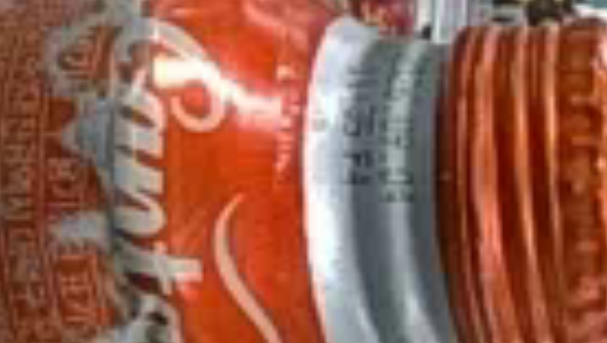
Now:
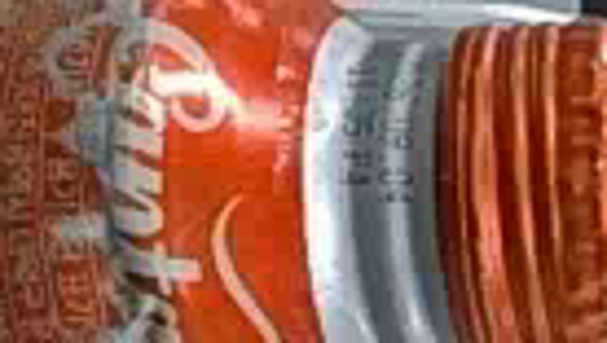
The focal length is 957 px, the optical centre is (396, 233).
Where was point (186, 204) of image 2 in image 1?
moved
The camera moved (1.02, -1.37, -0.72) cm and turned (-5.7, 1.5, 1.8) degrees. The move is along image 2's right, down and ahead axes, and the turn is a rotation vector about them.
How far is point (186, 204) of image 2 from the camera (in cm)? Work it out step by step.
Same point in image 1: it moved, so can't triangulate
Depth: about 10.6 cm
